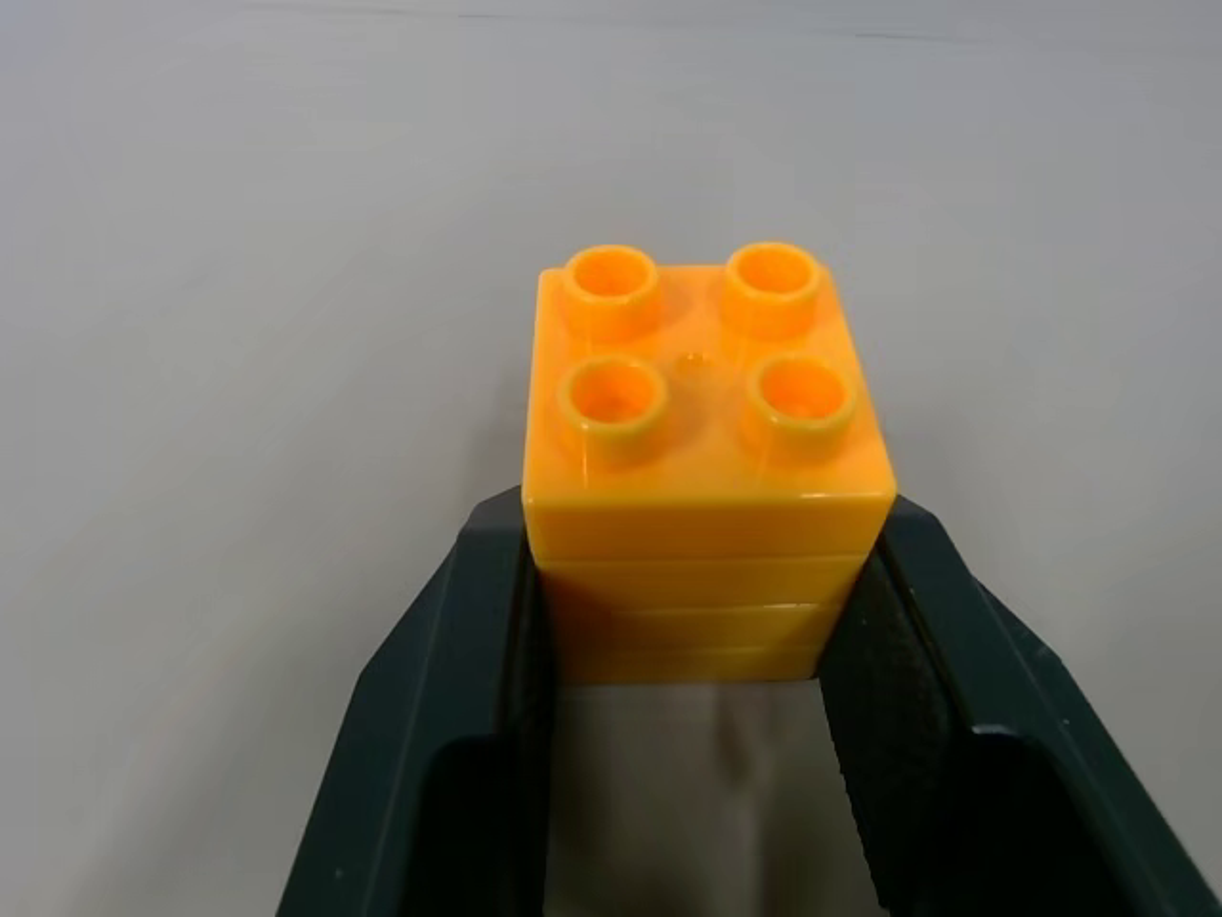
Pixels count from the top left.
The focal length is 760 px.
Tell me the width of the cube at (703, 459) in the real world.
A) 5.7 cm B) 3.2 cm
B)
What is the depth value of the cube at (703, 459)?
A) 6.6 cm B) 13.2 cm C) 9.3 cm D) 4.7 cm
A)
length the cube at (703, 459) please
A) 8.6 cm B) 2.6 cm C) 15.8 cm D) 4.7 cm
D)
